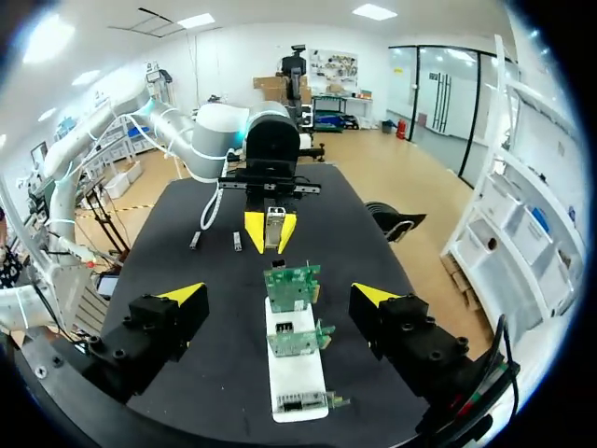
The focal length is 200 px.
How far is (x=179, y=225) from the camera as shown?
1.635 feet

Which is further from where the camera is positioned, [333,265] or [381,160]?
[381,160]

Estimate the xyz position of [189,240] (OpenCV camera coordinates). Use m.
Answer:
(-0.244, 0.058, 0.456)

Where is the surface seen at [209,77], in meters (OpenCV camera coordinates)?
(-1.443, -2.644, 2.797)

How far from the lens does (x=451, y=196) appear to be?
1856 millimetres

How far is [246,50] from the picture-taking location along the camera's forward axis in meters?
2.594

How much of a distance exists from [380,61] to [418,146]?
2160 mm

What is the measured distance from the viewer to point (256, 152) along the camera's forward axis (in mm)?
248

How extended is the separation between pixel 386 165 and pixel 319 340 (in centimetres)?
278.7

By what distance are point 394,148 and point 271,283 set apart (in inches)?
141.67

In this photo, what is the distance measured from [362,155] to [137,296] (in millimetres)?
2997

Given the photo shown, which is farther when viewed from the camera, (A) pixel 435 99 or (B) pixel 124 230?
(A) pixel 435 99

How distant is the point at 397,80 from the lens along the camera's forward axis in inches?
123.91

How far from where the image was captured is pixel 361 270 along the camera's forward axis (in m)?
0.376

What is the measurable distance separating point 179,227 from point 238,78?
3648mm

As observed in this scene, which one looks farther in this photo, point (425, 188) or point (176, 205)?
point (425, 188)

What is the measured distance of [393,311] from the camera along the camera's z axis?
6.2cm

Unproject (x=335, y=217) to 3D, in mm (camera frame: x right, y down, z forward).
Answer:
(129, -2, 507)

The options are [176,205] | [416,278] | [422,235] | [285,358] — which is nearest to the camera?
[285,358]

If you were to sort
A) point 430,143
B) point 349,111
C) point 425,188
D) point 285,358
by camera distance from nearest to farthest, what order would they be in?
point 285,358
point 425,188
point 430,143
point 349,111

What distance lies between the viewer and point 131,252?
0.417 meters

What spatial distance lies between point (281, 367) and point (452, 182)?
3220 mm

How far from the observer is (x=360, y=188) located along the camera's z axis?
201.6cm
